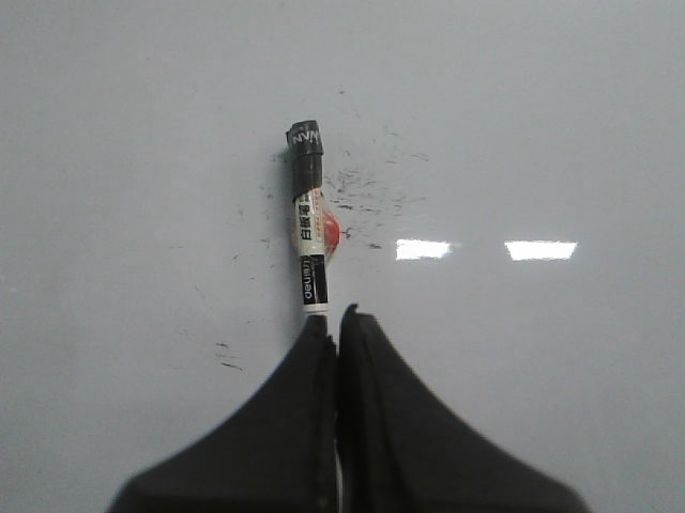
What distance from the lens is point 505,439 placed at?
31.0 cm

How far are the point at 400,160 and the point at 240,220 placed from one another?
10.7 cm

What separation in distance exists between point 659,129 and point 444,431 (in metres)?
0.320

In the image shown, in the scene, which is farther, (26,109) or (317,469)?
(26,109)

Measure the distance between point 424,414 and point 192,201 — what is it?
277 mm

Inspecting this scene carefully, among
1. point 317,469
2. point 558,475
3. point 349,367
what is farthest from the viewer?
point 558,475

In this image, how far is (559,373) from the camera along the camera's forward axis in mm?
311

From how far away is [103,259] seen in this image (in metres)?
0.328

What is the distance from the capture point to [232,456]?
0.209 feet

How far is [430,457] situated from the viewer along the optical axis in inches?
2.58

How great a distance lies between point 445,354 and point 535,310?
0.060 m

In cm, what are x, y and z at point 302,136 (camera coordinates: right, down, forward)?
(-2.4, -5.6, 30.4)

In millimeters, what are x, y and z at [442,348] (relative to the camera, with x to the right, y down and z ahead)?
(60, 70, 316)

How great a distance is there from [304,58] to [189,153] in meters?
0.095

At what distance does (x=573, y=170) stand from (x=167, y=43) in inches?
10.60

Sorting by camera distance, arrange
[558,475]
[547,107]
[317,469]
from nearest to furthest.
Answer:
[317,469]
[558,475]
[547,107]

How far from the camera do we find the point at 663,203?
319mm

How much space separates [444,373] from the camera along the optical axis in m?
0.315

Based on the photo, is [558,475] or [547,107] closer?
[558,475]

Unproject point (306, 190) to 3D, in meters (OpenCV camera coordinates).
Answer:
(-0.021, -0.024, 0.302)

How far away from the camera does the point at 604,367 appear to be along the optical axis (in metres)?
0.310

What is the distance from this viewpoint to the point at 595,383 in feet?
1.017

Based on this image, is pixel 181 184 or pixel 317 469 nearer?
pixel 317 469
